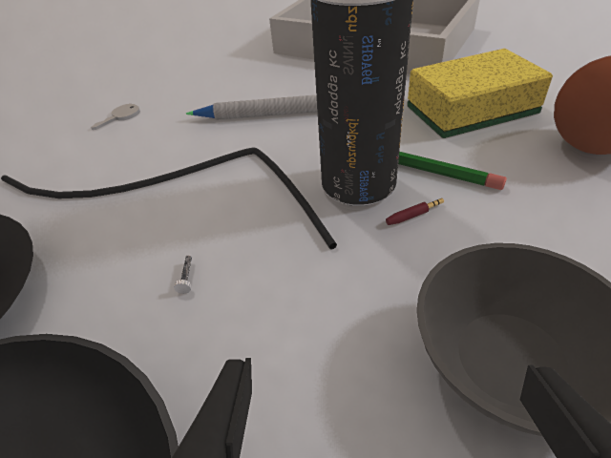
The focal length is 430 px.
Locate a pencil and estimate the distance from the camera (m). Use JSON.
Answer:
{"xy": [452, 171], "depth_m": 0.303}

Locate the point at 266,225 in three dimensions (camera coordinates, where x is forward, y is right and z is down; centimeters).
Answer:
(28.7, -2.6, -0.2)

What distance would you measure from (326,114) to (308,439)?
0.567ft

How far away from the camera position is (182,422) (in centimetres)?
19.6

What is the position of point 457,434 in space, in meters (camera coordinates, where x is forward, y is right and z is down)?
(0.183, 0.065, 0.088)

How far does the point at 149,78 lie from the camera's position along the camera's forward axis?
0.472 meters

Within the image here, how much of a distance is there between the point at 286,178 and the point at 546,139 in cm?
20.5

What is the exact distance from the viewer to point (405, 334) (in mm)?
220

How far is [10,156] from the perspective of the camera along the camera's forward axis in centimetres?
37.5

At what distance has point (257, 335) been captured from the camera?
22.6 cm

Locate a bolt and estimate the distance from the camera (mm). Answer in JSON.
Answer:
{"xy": [184, 283], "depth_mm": 244}

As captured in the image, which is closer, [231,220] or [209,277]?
[209,277]

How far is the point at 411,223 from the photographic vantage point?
0.912 feet

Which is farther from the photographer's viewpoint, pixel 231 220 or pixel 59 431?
pixel 231 220

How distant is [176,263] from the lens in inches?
10.55

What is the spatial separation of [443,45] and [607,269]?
0.834 feet

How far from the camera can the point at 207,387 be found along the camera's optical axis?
20.7cm

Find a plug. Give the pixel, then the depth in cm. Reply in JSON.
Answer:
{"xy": [411, 212], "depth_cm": 27.6}

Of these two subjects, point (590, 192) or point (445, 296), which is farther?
point (590, 192)

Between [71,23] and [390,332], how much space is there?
2.212 feet

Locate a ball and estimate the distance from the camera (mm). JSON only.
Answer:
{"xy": [586, 108], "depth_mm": 282}

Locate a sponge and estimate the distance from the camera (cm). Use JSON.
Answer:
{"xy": [477, 92], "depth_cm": 32.6}

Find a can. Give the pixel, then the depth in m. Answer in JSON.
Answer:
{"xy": [360, 94], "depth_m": 0.233}
